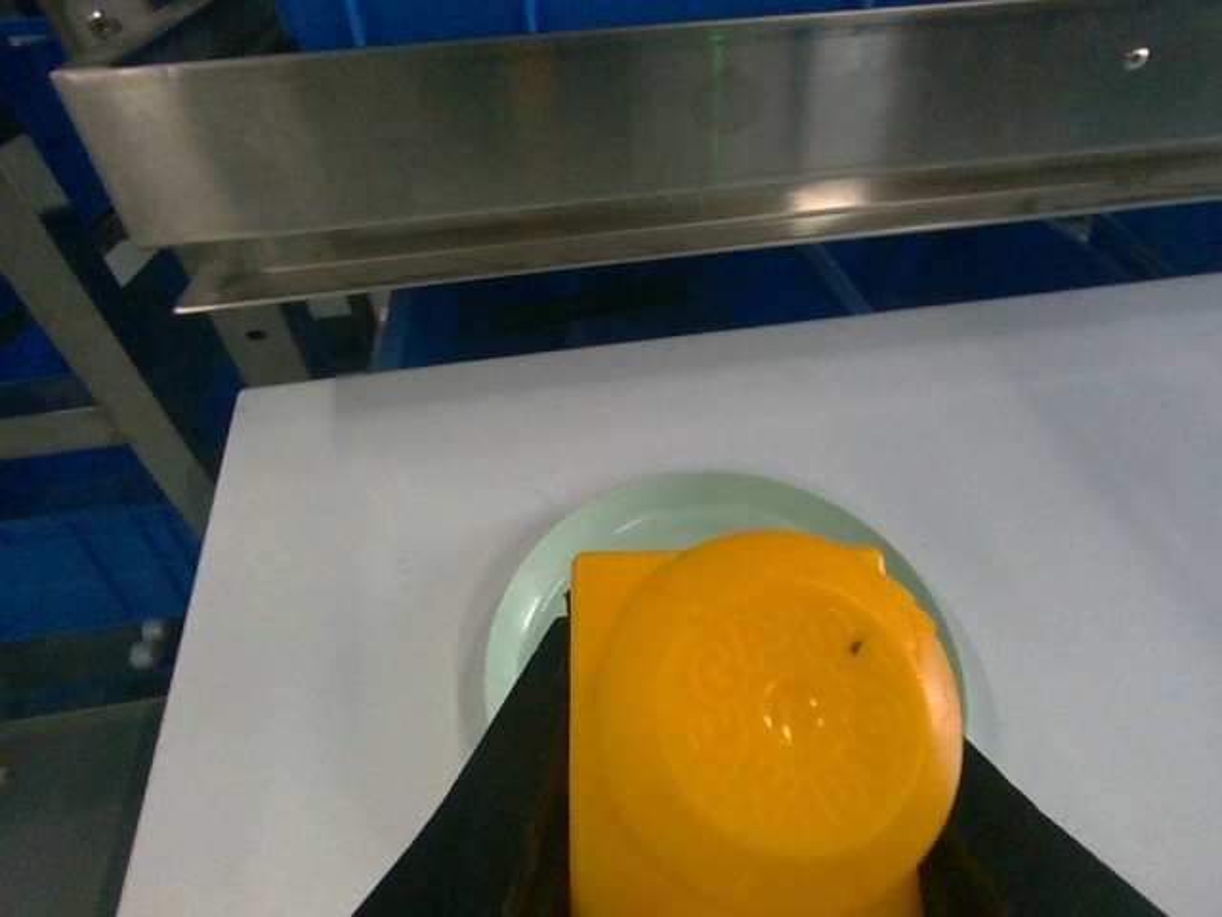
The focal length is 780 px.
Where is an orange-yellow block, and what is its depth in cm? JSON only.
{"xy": [766, 740], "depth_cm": 6.1}
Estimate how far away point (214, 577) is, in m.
0.350
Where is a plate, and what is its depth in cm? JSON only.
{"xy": [690, 507], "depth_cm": 35.8}
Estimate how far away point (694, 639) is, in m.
0.065
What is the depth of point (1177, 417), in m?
0.418
